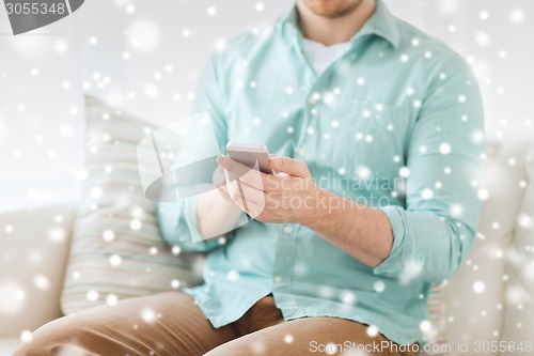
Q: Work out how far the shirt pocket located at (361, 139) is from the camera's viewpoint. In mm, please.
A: 1657 mm
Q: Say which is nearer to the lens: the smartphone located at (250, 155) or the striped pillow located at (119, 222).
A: The smartphone
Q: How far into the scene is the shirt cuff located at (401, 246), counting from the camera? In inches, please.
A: 60.8 in
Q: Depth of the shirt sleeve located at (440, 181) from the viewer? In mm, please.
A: 1602 mm
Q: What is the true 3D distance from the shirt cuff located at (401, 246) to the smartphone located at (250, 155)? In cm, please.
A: 31.4 cm
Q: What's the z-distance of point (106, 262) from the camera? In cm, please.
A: 175.8 cm
